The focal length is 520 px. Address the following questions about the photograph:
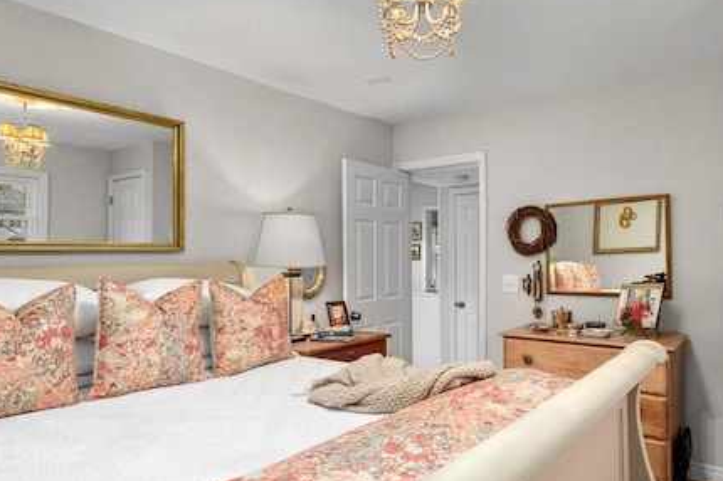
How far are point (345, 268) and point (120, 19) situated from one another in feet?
6.38

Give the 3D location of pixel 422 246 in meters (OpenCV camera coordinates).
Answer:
(0.66, 0.07, 5.48)

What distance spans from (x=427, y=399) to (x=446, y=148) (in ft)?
9.15

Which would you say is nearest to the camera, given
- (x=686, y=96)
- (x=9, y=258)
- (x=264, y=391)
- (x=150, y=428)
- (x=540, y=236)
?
(x=150, y=428)

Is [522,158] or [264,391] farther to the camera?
[522,158]

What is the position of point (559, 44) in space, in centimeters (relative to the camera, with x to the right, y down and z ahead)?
(103, -101, 264)

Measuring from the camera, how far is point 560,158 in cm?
341

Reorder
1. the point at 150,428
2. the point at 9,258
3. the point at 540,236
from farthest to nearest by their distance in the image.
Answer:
the point at 540,236
the point at 9,258
the point at 150,428

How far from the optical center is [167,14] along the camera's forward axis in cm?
247

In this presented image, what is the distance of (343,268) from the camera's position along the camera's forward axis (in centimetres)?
373

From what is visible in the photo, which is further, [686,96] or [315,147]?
[315,147]

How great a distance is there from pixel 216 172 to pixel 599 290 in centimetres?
246

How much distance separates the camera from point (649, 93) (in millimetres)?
3032

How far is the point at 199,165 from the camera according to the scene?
9.99ft

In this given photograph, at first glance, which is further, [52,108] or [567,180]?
[567,180]

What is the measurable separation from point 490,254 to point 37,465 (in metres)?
2.97

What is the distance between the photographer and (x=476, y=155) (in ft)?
12.5

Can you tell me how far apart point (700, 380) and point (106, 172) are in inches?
132

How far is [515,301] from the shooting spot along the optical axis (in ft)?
11.8

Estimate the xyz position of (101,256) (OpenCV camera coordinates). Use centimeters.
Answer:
(-121, 8, 264)

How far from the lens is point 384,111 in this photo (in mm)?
3938

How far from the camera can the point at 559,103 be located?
3416 mm

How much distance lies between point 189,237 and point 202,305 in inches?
25.6
